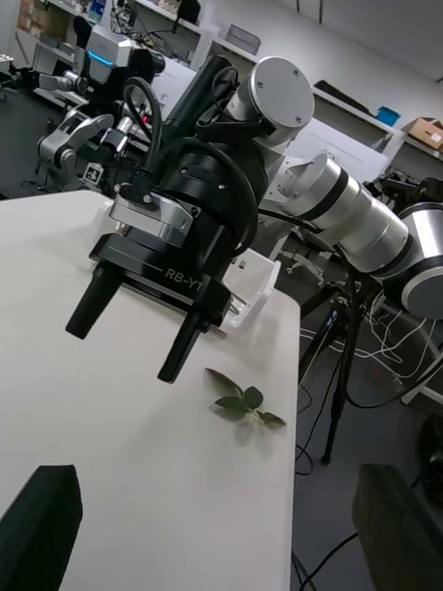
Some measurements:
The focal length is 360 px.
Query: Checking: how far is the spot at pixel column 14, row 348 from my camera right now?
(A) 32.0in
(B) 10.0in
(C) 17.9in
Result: C
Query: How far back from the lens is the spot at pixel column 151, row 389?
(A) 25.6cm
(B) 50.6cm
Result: B
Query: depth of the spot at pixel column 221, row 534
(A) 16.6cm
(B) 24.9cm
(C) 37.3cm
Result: C
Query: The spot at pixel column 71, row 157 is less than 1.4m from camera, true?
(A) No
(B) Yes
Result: A
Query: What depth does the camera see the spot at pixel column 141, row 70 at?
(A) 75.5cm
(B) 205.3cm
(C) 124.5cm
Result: B
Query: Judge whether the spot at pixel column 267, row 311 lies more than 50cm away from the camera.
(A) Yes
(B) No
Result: A
